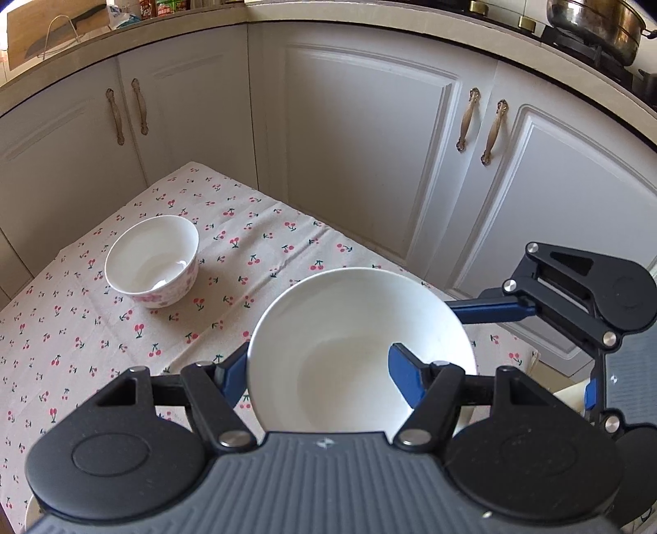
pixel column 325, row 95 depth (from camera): 65 cm
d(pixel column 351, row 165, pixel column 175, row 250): 55 cm
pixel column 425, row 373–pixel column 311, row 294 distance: 7 cm
